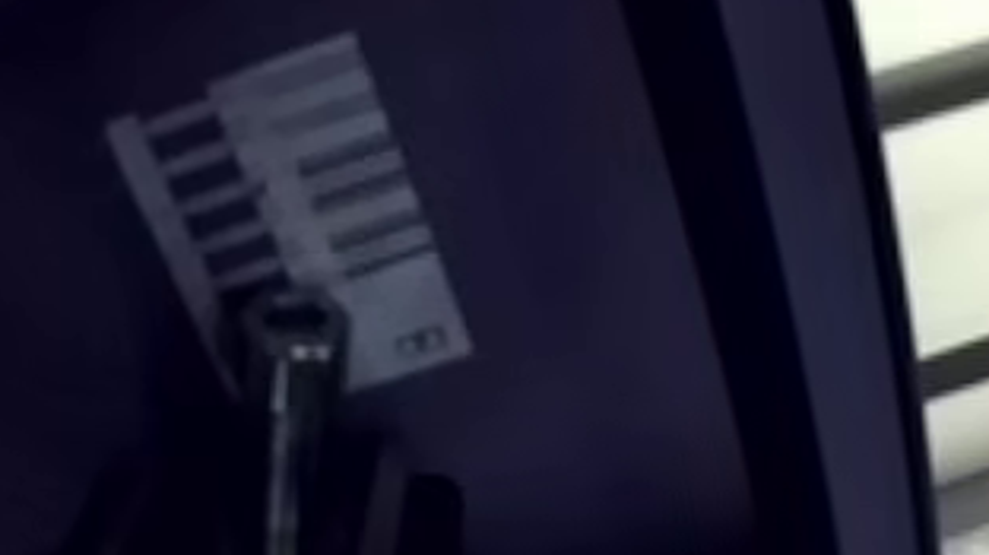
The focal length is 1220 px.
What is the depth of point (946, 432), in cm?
19.9
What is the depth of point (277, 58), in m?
0.15
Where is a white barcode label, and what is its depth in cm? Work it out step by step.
Location: (267, 179)
Edges: (177, 283), (411, 188)
Size in the image = √((411 - 177)² + (283 - 188)²) = 253 px
True size ≈ 3.6 cm
Distance = focal length · true size / size in the image = 1220 · 3.6 / 253 = 17.4 cm
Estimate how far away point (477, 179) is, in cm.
16.1
